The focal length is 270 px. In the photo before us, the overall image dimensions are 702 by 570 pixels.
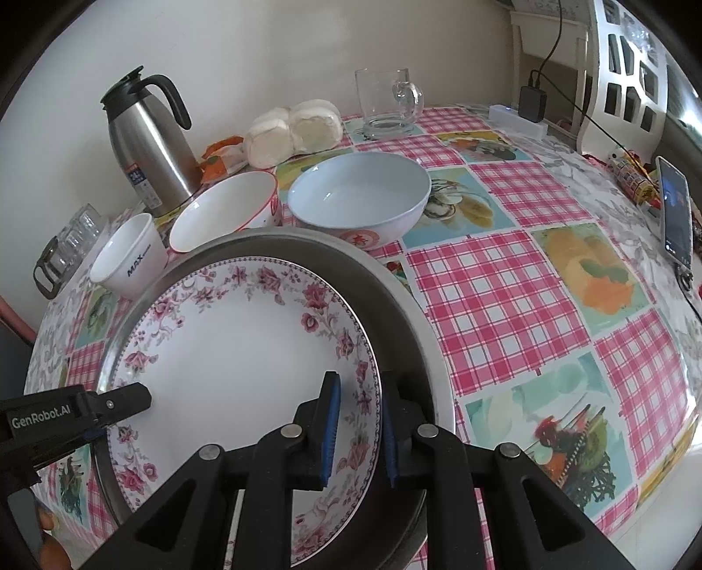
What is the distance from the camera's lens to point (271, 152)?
0.332 meters

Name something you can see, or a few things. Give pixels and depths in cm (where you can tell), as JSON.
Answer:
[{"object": "pale blue bowl", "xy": [360, 193], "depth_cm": 22.8}, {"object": "wide steel pan", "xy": [395, 307], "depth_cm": 12.3}, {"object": "glass mug", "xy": [386, 101]}, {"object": "phone", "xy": [676, 215]}, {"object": "checked tablecloth", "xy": [504, 298], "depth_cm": 18.2}, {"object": "steel thermos", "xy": [148, 148]}]

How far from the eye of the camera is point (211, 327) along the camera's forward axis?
164 mm

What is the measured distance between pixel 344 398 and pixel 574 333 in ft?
0.576

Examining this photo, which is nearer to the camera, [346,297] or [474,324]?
[346,297]

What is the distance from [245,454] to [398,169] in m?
0.233

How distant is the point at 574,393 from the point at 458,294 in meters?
0.115

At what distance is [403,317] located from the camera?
11.9 centimetres

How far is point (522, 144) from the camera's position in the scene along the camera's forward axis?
31.4 cm

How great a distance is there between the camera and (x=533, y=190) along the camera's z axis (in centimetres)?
24.4

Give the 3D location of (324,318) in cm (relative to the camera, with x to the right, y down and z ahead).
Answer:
(-1.7, 0.5, 14.1)

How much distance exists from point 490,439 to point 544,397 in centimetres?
4.7

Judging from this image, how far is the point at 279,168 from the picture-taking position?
1.126 feet

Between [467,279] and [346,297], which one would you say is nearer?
[346,297]

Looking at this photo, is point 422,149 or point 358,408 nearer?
point 358,408

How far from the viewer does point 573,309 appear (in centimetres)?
16.4

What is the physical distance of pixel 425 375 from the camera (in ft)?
0.340

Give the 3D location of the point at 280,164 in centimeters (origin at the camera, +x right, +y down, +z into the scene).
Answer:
(-11.5, -22.0, 35.6)
